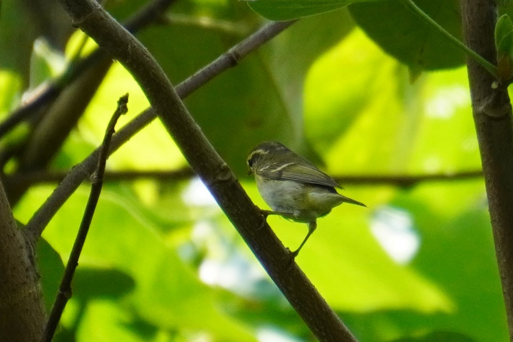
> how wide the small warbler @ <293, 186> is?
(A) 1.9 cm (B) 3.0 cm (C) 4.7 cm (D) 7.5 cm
C
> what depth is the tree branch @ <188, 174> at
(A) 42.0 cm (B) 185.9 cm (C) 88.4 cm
C
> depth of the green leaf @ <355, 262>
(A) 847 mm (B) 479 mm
A
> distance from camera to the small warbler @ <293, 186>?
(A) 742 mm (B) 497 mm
A
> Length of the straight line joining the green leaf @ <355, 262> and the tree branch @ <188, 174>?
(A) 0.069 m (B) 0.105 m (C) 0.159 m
C
